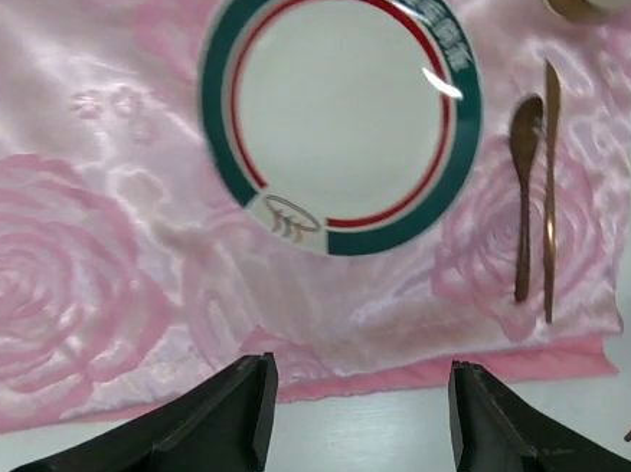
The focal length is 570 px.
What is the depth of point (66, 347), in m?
0.346
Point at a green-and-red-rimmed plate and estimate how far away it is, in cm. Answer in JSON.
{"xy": [342, 81], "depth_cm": 38.3}
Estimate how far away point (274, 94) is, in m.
0.368
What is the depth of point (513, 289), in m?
0.461
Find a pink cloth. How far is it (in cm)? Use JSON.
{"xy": [98, 275], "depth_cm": 34.8}
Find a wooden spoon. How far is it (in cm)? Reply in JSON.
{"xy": [527, 117], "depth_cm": 44.0}
